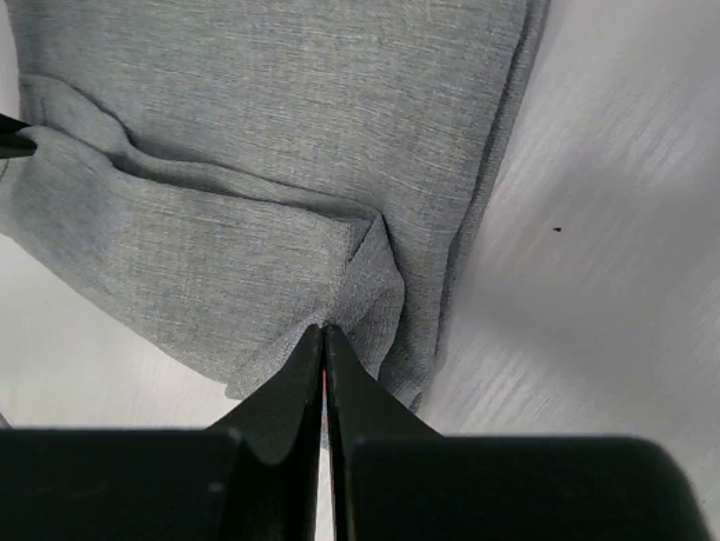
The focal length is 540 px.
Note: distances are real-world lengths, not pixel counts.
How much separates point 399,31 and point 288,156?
0.055 metres

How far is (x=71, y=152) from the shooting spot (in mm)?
240

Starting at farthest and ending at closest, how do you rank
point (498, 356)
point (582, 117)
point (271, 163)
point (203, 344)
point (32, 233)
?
1. point (32, 233)
2. point (203, 344)
3. point (271, 163)
4. point (498, 356)
5. point (582, 117)

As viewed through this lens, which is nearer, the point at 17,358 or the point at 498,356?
the point at 498,356

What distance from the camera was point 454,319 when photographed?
6.72 inches

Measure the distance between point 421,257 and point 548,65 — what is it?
0.202 feet

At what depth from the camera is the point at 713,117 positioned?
0.126 m

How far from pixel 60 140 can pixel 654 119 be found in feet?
0.786

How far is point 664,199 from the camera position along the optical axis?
0.442 feet

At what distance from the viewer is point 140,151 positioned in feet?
0.720

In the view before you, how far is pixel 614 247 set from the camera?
0.143 metres

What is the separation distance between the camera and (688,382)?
140 mm

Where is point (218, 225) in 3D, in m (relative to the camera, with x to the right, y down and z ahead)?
(-0.052, -0.017, 0.197)

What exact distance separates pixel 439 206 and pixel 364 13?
6.2 cm

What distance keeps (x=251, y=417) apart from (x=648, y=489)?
6.2cm

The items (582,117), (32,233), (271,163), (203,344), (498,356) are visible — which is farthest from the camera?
(32,233)

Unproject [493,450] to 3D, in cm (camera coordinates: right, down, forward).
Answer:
(0.8, 1.1, 3.3)

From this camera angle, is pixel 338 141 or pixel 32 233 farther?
pixel 32 233

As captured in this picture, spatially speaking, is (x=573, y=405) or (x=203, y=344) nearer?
(x=573, y=405)

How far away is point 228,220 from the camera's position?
0.640 ft

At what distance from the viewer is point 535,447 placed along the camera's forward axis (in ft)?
0.110

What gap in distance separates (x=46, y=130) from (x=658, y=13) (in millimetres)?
250

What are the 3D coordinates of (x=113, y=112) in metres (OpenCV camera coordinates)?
(-0.106, -0.068, 0.227)
